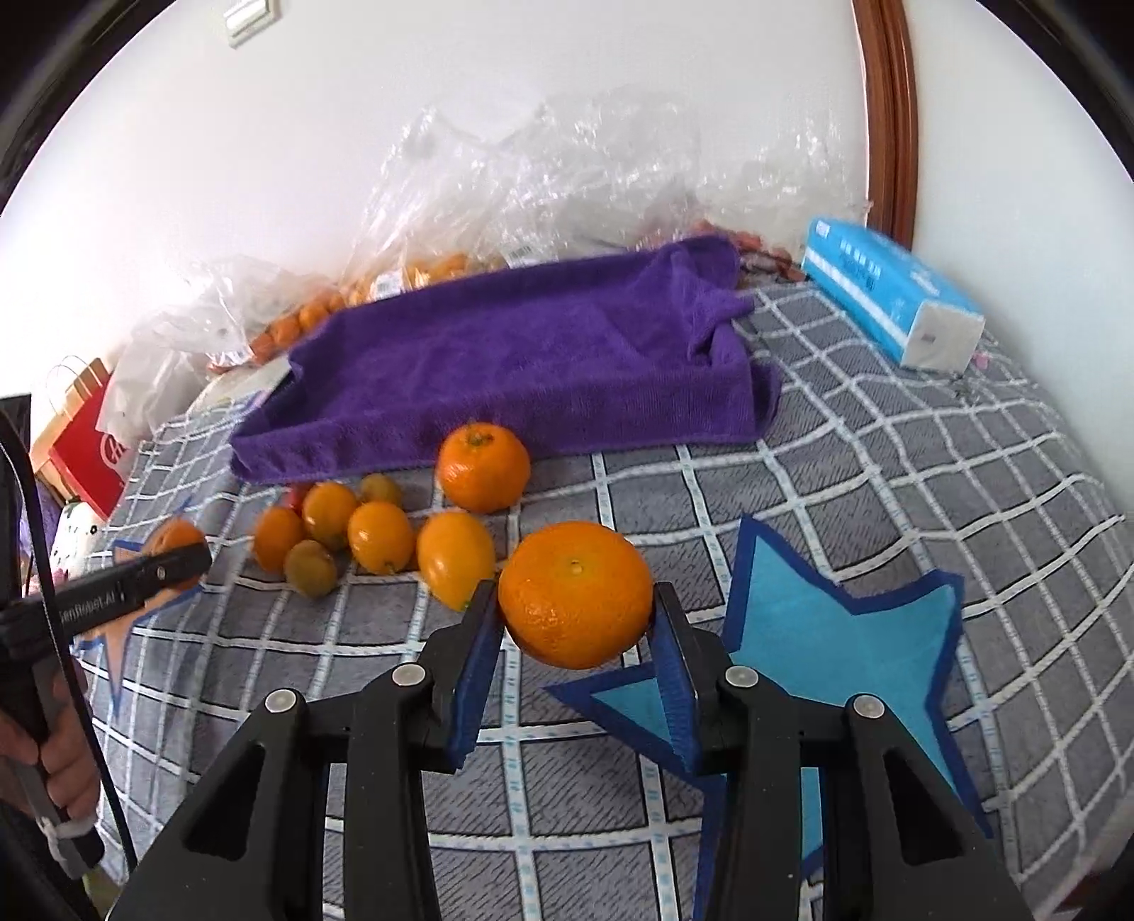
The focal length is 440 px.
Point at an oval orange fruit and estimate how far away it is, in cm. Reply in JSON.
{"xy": [576, 586], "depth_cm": 9.8}
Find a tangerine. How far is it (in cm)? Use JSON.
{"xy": [454, 545], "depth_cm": 16.3}
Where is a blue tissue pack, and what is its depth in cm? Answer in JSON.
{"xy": [904, 305], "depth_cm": 20.8}
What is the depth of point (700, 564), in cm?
16.7
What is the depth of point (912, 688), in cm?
10.8
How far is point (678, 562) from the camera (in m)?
0.169
